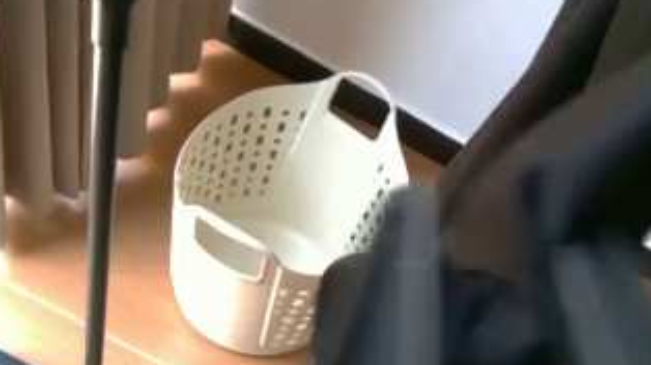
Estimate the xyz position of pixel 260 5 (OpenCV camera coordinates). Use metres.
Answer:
(-0.150, -0.432, 1.720)

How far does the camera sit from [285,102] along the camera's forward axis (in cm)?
126.6

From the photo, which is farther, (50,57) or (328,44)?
(328,44)

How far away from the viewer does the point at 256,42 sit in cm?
178.7

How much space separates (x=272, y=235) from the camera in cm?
140.5

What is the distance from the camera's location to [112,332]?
1.215m

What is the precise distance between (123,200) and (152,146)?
168mm

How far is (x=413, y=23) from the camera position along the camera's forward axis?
5.185 feet

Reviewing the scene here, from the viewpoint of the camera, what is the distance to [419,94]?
168.3cm

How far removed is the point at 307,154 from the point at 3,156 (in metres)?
0.507

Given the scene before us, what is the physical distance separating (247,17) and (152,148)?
44.2cm

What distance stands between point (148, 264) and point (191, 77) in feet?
1.871

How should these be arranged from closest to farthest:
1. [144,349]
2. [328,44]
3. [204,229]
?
1. [204,229]
2. [144,349]
3. [328,44]

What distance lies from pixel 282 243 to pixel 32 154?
1.559 feet

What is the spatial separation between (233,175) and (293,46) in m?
0.548

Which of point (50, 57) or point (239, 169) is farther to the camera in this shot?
point (239, 169)

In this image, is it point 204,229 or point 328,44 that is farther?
point 328,44

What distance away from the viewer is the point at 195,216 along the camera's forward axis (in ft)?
3.129

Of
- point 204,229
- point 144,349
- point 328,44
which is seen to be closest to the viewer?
point 204,229

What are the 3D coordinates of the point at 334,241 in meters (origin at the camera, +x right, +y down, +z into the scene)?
(0.024, 0.123, 1.408)

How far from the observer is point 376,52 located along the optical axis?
5.466 feet

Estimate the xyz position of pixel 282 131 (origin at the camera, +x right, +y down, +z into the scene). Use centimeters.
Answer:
(-7.4, -9.5, 130.7)

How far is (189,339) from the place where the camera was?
4.070 ft
